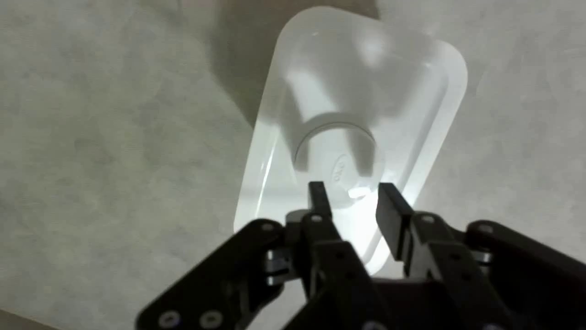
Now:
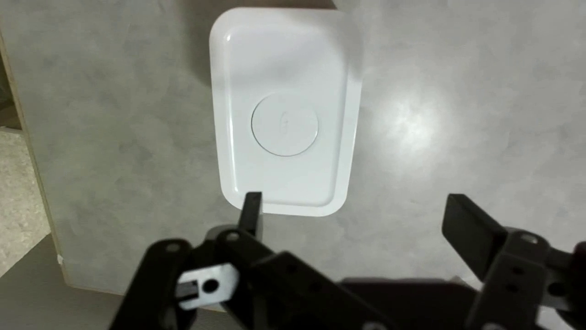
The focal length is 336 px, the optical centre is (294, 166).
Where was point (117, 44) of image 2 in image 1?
[114, 29]
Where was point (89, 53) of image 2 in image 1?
[76, 29]
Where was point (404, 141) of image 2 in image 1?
hidden
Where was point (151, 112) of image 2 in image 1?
[130, 114]
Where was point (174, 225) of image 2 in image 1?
[115, 246]
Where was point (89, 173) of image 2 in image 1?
[27, 163]
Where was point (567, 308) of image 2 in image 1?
on the gripper
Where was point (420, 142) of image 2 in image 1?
hidden
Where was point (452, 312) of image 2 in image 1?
on the gripper
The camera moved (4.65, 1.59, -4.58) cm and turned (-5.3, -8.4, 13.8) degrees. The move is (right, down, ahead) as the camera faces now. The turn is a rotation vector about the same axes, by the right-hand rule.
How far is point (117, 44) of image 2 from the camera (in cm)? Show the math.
In image 1: (114, 29)
Lens distortion: small
With the camera's turn undone = (114, 29) rotated by (5.3, 8.4, -13.8) degrees = (138, 43)
Shift in x = 138 − 117 = 21 px
Pixels from centre = 138 − 294 = -156 px
Depth = (focal length × move right − pixels from centre × move ahead) / shift = (336 × 4.65 − (-156) × (-4.58)) / 21 = (1562.4 − 714.48) / 21 = 847.92 / 21 = 40.4 cm
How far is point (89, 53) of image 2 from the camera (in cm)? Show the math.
In image 1: (76, 29)
Lens distortion: small
With the camera's turn undone = (76, 29) rotated by (5.3, 8.4, -13.8) degrees = (106, 54)
Shift in x = 106 − 89 = 17 px
Pixels from centre = 106 − 294 = -188 px
Depth = (focal length × move right − pixels from centre × move ahead) / shift = (336 × 4.65 − (-188) × (-4.58)) / 17 = (1562.4 − 861.04) / 17 = 701.36 / 17 = 41.3 cm
